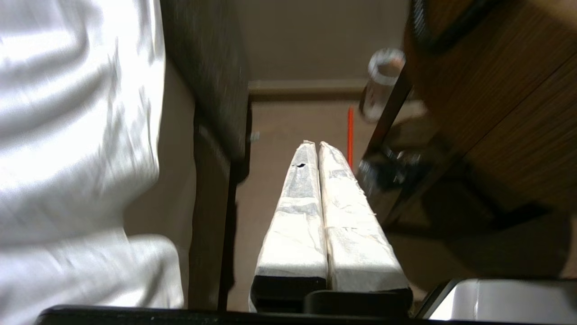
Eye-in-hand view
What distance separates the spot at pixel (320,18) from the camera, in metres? ~0.652 m
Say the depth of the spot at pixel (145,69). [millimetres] ~250 mm
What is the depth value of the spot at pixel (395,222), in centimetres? ~73.6 cm
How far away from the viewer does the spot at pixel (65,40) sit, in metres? ~0.200 m
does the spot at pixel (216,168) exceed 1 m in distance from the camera no
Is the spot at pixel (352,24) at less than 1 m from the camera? yes
